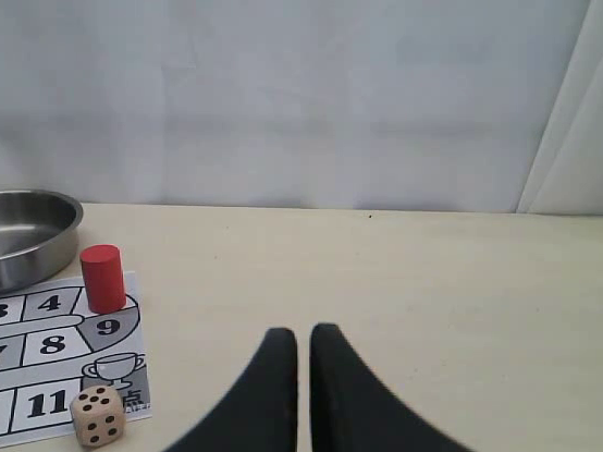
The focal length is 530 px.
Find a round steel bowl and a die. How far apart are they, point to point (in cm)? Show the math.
Round steel bowl: pixel (0, 234), depth ≈ 62.7 cm
Die: pixel (98, 416), depth ≈ 35.1 cm
Offset in the image plane ≈ 23.9 cm
Depth offset = 62.7 − 35.1 = 27.6 cm
Total distance = √(offset in the image plane² + depth offset²) = √(23.9² + 27.6²) = 36.5 cm
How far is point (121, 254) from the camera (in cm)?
59.7
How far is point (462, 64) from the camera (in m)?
0.636
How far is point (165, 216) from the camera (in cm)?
69.0
